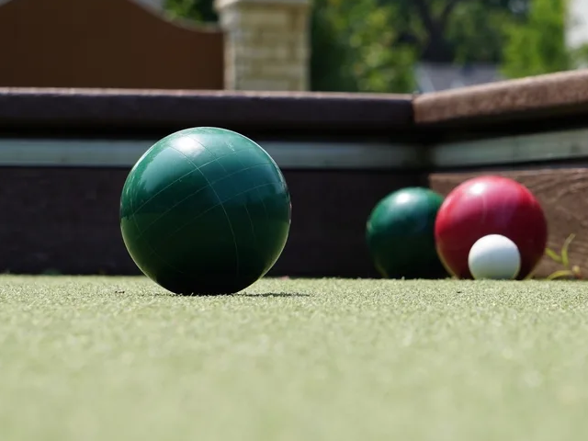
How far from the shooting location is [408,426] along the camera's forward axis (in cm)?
279

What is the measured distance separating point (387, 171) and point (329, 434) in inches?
322

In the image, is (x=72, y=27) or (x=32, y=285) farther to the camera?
(x=72, y=27)

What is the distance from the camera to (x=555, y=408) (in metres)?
3.00

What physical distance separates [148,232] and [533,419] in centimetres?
385

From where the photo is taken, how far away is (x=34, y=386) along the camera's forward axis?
10.8 ft

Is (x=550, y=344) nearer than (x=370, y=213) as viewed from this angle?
Yes

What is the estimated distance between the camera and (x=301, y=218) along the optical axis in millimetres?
10447

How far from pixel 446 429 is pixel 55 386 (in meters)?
1.06

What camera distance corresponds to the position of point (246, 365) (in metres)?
3.62

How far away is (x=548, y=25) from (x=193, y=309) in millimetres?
42552

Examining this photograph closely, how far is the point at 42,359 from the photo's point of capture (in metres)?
3.75

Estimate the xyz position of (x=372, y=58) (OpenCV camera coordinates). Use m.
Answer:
(2.20, -4.54, 36.15)

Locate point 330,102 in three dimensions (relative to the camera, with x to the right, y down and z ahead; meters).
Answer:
(0.30, -0.97, 10.62)

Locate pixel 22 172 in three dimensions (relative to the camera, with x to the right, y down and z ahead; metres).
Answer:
(-2.15, -0.38, 10.26)

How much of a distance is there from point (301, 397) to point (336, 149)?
7626 millimetres

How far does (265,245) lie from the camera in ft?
21.4

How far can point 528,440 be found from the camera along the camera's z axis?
2.65 m

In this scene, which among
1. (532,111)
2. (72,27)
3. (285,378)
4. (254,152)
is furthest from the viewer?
(72,27)

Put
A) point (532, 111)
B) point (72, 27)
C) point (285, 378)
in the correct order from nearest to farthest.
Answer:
point (285, 378)
point (532, 111)
point (72, 27)

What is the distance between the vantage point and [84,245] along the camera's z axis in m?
10.2

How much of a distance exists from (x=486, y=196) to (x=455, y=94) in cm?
206

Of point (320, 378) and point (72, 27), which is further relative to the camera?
point (72, 27)
